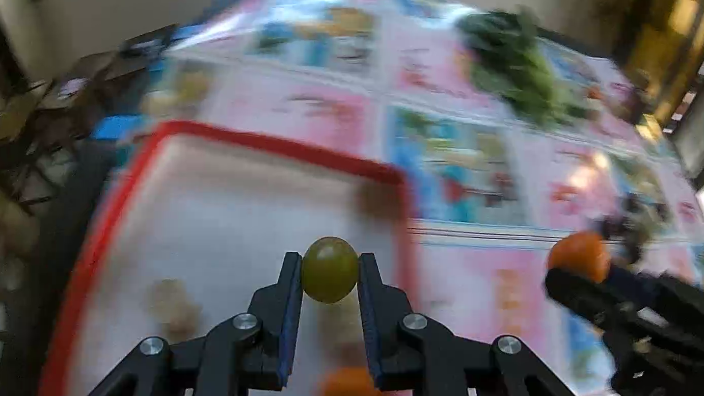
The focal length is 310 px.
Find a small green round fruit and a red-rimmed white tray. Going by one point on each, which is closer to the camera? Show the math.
Small green round fruit: at (329, 269), depth ≈ 10.3 cm
Red-rimmed white tray: at (282, 142), depth ≈ 21.2 cm
Comparison: 10.3 < 21.2
Closer to the camera: small green round fruit
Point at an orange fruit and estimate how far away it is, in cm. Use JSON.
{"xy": [349, 392], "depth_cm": 12.3}
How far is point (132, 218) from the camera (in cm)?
19.1
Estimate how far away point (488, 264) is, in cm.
19.6
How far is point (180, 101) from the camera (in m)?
0.25
